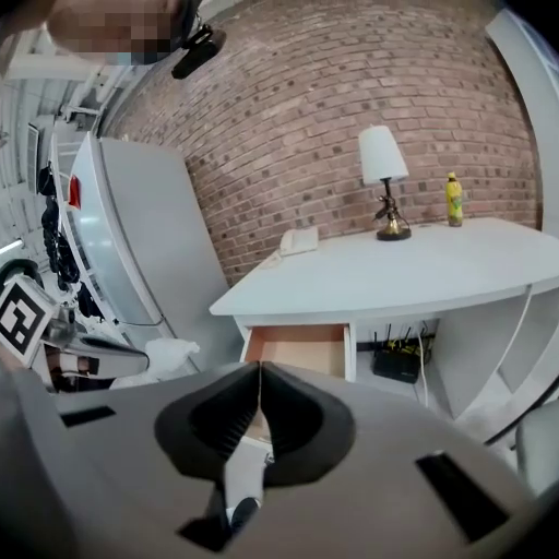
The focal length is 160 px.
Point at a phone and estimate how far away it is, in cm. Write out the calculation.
Pixel: (299, 240)
Edges: (279, 244), (318, 237)
Apparent span = √((318 − 279)² + (244 − 237)²) = 40 px
Actual span ≈ 17.4 cm
Depth = focal length × actual span ÷ apparent span = 160 × 17.4 ÷ 40 = 69.6 cm
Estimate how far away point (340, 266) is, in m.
0.436
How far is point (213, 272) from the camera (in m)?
0.974
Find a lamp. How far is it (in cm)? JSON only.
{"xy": [383, 180], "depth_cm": 43.7}
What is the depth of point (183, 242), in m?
0.789
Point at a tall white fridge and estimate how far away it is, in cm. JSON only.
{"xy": [135, 236], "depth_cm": 55.7}
